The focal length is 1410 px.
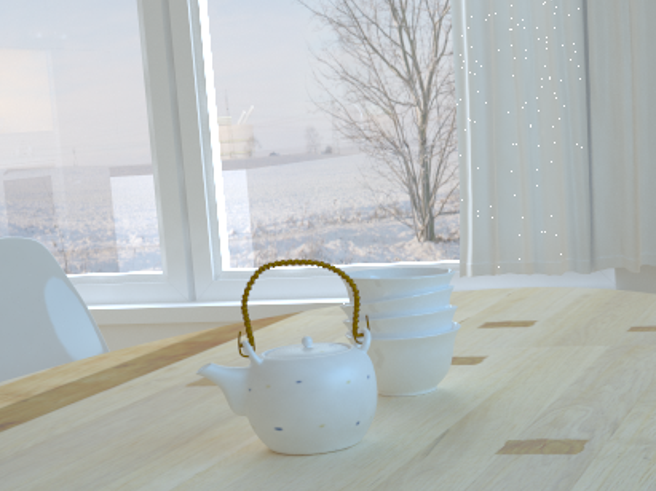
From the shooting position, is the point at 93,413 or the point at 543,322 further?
the point at 543,322

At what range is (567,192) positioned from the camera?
3.84 metres

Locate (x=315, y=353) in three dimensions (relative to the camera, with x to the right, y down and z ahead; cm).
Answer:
(-1, 12, 155)

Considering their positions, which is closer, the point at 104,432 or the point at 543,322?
the point at 104,432

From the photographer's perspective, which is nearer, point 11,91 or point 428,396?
point 428,396

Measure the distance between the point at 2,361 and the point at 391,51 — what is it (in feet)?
6.02

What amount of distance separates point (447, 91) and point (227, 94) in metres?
0.71

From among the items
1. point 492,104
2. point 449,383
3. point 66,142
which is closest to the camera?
point 449,383

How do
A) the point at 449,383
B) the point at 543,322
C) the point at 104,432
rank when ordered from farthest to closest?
1. the point at 543,322
2. the point at 449,383
3. the point at 104,432

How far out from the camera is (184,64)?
175 inches

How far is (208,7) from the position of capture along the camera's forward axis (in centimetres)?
444

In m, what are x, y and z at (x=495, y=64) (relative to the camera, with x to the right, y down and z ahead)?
(0.47, -0.50, 3.92)

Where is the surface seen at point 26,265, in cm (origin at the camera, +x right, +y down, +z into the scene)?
(-59, 4, 288)

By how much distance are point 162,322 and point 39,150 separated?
2.39ft

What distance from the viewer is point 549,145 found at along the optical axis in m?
3.87

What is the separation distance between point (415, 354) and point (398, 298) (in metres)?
0.08

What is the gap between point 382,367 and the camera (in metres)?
1.80

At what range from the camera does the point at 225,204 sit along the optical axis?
14.7 ft

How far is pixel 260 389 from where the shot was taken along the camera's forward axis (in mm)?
1540

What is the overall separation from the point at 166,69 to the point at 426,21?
33.2 inches

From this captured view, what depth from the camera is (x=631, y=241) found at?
383cm

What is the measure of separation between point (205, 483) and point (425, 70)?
2869 millimetres

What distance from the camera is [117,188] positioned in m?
4.63
